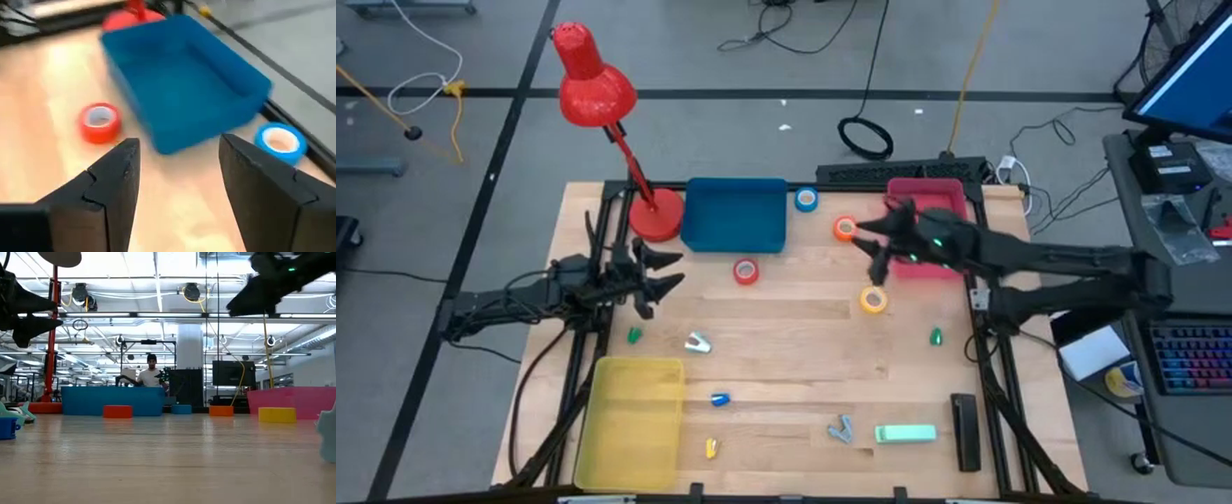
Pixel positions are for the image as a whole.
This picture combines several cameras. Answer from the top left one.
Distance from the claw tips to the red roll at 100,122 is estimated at 13.0 in.
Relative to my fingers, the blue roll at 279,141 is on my right.
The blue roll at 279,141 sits 15.0 in from the camera.
